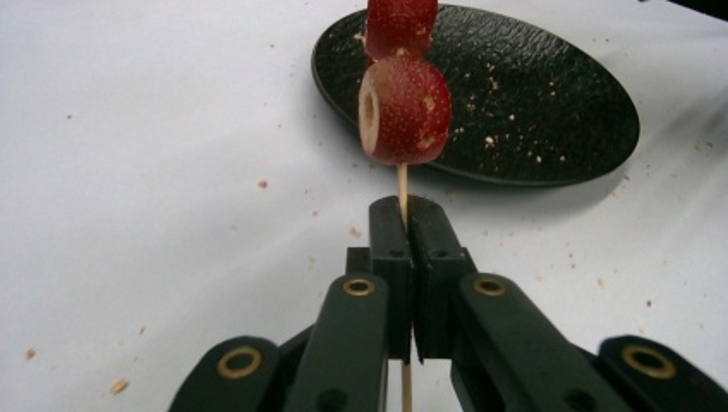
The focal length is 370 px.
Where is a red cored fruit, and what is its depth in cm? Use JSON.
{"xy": [406, 109], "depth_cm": 8.1}
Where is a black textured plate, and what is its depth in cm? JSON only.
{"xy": [545, 126], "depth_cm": 23.3}
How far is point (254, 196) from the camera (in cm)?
18.5
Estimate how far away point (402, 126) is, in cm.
8.2
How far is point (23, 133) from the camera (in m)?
0.197
